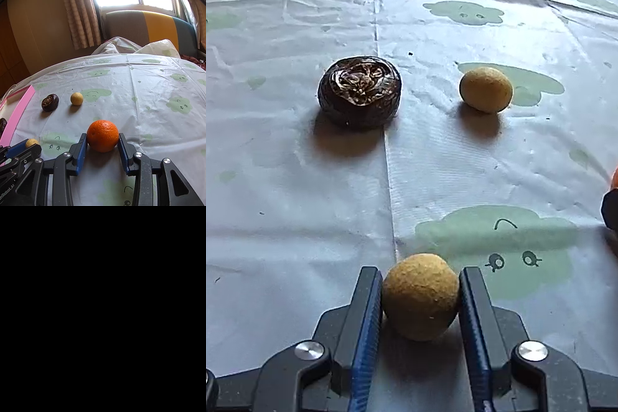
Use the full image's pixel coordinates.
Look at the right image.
If you measured from the camera, would the dark wrinkled fruit located at column 359, row 92 or the small tan round fruit located at column 421, row 296 be closer?
small tan round fruit
I need the actual distance from the small tan round fruit located at column 421, row 296 to the dark wrinkled fruit located at column 359, row 92, not the on-screen one. Report lengths in m. Just the number.
0.102
0.099 metres: is the dark wrinkled fruit located at column 359, row 92 wider than that?
no
